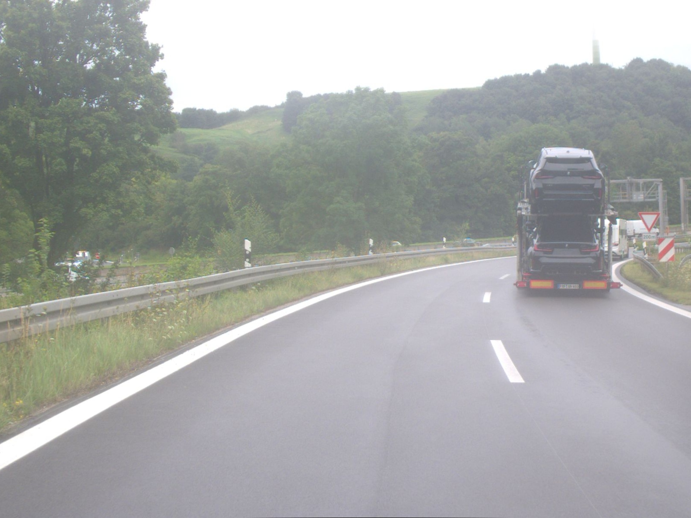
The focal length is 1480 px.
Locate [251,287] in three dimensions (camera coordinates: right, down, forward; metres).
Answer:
(-1.94, 0.59, 30.44)

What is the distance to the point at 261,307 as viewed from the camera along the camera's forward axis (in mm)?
26609

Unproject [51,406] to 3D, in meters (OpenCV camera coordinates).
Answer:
(-2.47, 1.23, 12.51)

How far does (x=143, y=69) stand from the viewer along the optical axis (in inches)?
1483

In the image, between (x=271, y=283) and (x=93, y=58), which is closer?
(x=271, y=283)

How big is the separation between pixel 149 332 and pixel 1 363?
180 inches

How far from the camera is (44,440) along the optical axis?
10.7 metres

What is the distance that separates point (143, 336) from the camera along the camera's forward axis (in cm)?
1736

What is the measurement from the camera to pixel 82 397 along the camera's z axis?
1345 centimetres

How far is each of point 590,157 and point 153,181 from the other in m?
10.8

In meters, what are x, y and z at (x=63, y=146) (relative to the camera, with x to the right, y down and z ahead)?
(-6.84, -2.71, 35.99)

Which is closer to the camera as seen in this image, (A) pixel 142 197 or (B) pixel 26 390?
(B) pixel 26 390

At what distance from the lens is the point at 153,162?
3687 cm

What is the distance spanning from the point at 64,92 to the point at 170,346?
2054cm

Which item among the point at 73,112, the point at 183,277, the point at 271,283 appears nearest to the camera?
the point at 183,277

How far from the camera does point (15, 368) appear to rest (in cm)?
1209

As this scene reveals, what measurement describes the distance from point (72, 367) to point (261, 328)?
9.53 meters

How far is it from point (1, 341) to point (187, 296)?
836cm

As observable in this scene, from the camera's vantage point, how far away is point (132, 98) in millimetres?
36845

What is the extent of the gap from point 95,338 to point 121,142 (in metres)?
21.1

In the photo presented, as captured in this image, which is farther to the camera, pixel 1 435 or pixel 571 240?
pixel 571 240

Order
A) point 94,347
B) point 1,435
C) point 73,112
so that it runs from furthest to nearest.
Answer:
point 73,112 → point 94,347 → point 1,435

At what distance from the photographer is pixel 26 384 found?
1205 cm
